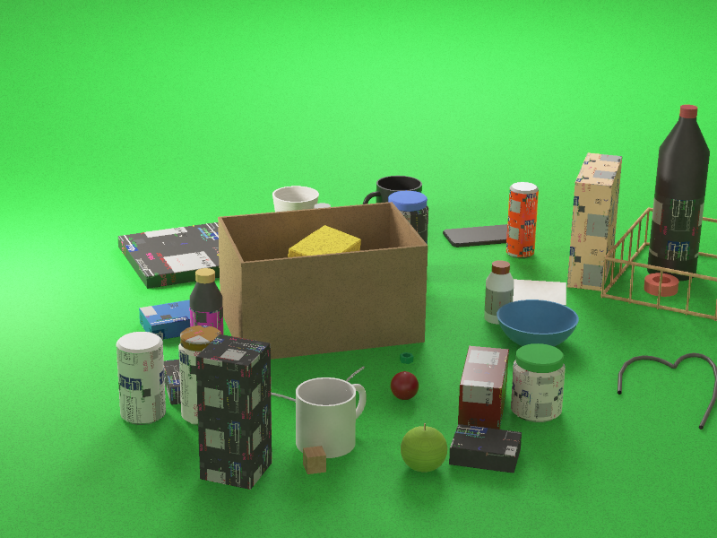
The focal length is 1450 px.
Find the depth of the jar at (538, 383).
Answer: 6.9 ft
The spot at pixel (247, 406) or the box at (166, 318): which one is farther away from the camera?
Answer: the box at (166, 318)
How far away does the tile at (539, 290) sit from the point where this was shot?
Answer: 8.4 ft
From this vantage point, how far off is the spot at pixel (220, 302)?
Answer: 7.5 ft
the depth at the spot at pixel (587, 301)?
Answer: 8.3 ft
Estimate how far the tile at (539, 290) lies from the jar at (538, 383) in the physical scene.
Answer: 1.6 ft
How far does the spot at pixel (194, 414) lie from the point of view of this shot?
Answer: 6.9 ft
